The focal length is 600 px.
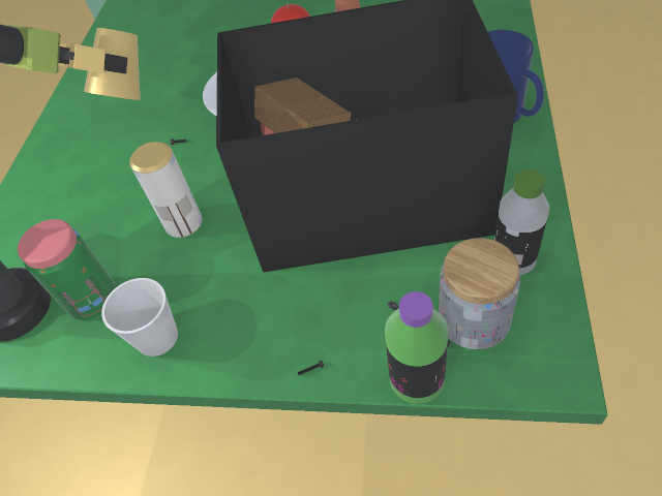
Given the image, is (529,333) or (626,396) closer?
(529,333)

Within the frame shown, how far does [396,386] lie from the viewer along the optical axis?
627 mm

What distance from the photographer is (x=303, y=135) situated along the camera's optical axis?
59.4 cm

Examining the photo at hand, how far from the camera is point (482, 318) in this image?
0.606 meters

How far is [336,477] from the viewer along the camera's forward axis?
1218mm

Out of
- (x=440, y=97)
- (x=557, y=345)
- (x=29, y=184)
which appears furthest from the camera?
(x=29, y=184)

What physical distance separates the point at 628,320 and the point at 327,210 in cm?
96.8

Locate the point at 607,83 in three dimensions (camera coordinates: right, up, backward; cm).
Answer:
(84.7, 50.5, -183.1)

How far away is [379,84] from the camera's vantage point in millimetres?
794

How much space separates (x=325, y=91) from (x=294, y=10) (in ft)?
0.955

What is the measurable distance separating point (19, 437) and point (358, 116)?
109.9cm

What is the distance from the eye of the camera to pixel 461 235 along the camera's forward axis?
74.9 centimetres

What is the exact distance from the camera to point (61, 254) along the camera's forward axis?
26.08 inches

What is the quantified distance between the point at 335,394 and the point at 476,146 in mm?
306

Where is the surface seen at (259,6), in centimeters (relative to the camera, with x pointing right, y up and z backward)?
(-13.8, 46.5, -115.1)

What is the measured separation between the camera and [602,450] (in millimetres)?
1188

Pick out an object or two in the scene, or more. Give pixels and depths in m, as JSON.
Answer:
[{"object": "cup", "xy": [111, 79], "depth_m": 0.823}, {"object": "can", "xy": [166, 188], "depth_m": 0.740}, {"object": "box", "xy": [295, 106], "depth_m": 0.663}, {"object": "bottle", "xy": [416, 348], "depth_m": 0.549}]
